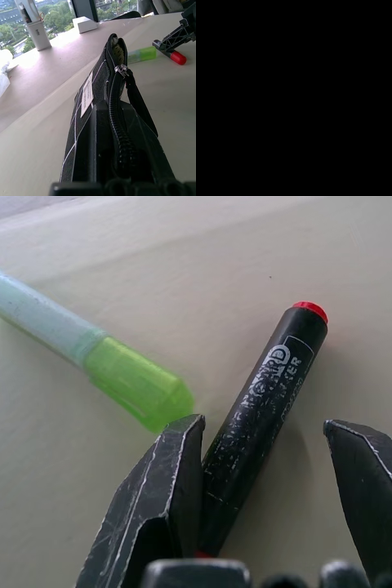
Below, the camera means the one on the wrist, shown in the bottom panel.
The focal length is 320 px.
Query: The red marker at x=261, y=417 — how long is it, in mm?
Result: about 83 millimetres
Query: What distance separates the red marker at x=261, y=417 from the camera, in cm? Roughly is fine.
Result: about 10 centimetres
